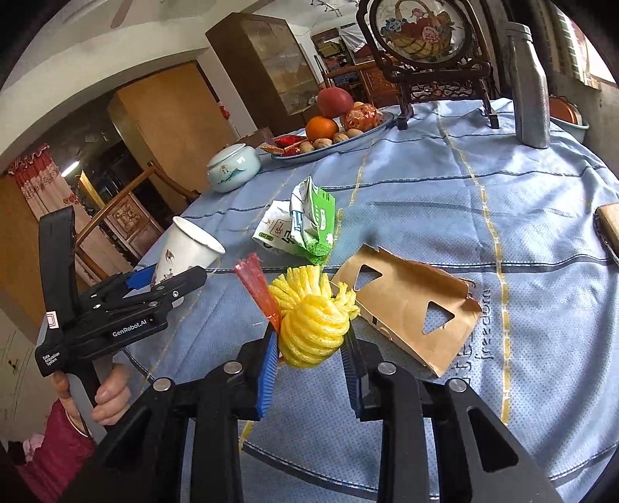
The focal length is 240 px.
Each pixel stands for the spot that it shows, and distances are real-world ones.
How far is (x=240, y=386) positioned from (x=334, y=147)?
43.2cm

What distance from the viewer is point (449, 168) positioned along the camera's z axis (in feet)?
0.845

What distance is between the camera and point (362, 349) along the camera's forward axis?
0.090m

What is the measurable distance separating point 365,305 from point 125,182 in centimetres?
395.6

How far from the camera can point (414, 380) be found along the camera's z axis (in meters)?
0.067

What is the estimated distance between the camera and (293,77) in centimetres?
217.0

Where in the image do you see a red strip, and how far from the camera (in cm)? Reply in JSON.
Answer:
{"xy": [257, 286], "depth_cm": 10.2}

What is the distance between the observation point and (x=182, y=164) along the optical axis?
1829 mm

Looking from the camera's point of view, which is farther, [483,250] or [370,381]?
[483,250]

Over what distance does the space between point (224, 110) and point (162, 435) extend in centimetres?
290.0

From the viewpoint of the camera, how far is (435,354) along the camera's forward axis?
122mm

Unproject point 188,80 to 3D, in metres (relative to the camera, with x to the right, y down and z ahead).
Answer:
(-1.275, -1.875, 1.673)

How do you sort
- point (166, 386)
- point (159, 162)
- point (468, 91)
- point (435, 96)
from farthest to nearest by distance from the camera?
point (159, 162), point (435, 96), point (468, 91), point (166, 386)

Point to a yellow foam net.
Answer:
[312,329]

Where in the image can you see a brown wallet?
[609, 228]

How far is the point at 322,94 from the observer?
42.0 centimetres

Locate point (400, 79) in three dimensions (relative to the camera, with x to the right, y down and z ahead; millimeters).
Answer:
(192, -394, 374)

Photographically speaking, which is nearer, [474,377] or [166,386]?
[166,386]

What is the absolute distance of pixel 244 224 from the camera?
1.123ft

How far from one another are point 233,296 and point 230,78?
266.1cm
